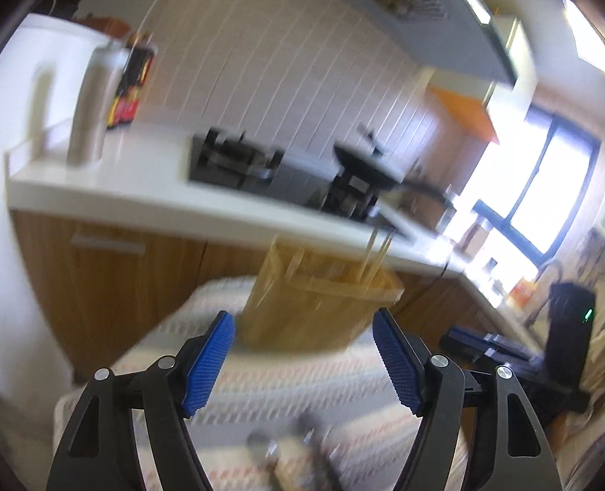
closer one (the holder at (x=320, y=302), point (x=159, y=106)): holder at (x=320, y=302)
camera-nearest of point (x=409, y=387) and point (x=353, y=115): point (x=409, y=387)
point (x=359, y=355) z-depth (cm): 38.5
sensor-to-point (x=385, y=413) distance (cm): 30.1
